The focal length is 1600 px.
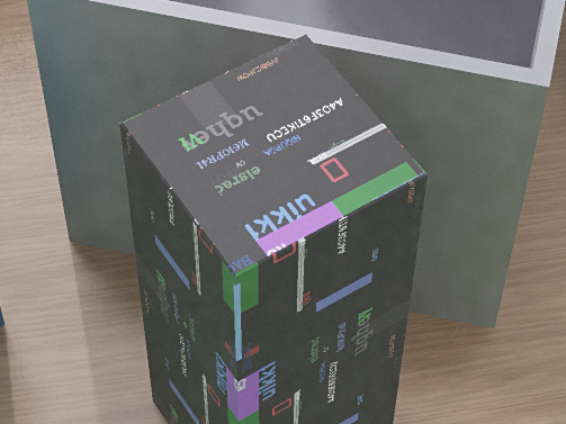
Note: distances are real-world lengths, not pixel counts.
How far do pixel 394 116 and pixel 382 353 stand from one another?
0.091 metres

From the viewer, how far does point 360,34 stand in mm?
819

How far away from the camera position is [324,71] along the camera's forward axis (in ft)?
1.814

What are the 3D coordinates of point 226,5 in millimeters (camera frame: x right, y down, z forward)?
(-29, -107, 829)

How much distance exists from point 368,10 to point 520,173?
225mm

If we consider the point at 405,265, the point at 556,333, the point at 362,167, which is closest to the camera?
the point at 362,167

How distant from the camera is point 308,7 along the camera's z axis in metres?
0.829

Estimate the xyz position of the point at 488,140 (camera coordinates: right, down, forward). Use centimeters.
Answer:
(7.9, -2.8, 61.5)

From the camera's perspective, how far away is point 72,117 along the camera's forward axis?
668mm

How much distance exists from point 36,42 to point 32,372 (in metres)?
0.156

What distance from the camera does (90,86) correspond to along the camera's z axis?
2.124ft

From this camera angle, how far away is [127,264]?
74.0cm

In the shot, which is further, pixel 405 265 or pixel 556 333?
pixel 556 333

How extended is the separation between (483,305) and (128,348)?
0.158m

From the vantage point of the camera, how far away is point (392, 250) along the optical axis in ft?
1.817

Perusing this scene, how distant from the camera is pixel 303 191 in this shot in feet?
1.717

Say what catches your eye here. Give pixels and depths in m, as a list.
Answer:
- box [273, 270]: 0.516 m

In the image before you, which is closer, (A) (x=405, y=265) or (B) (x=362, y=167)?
(B) (x=362, y=167)
